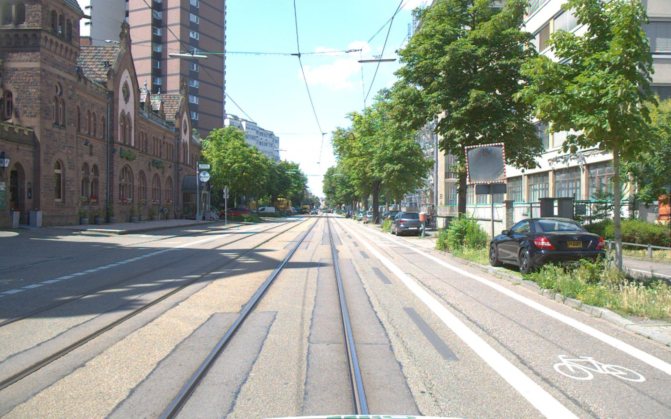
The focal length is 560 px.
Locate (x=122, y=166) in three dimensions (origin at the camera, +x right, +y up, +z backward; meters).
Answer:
(-15.50, 2.66, -39.97)

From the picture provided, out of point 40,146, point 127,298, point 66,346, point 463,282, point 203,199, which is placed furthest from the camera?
point 203,199

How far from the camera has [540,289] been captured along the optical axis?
11205 mm

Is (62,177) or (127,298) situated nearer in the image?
(127,298)

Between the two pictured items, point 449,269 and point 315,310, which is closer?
point 315,310

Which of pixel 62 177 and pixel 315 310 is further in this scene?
pixel 62 177

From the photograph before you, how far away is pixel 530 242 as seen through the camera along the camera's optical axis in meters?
12.5

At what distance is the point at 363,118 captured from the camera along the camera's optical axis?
57224mm

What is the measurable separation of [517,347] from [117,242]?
68.9ft

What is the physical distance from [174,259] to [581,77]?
1187 centimetres

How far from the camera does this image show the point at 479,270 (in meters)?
15.2

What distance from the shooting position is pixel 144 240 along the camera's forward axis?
25775 mm

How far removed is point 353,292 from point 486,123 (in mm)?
11690

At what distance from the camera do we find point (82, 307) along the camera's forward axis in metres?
8.59

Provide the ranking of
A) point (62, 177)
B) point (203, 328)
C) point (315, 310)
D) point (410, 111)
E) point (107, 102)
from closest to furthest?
point (203, 328)
point (315, 310)
point (410, 111)
point (62, 177)
point (107, 102)

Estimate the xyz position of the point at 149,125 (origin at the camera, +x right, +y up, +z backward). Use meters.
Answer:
(-15.94, 6.36, -46.82)

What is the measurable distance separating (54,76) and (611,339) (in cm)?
3121

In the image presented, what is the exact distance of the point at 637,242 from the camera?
64.5 feet

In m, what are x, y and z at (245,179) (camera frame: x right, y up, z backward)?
(-12.16, 3.17, -71.78)

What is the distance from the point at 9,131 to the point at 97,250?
11.7 meters

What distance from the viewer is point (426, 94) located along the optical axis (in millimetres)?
20765

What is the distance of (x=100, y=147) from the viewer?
121ft

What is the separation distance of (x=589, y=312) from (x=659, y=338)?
180 cm
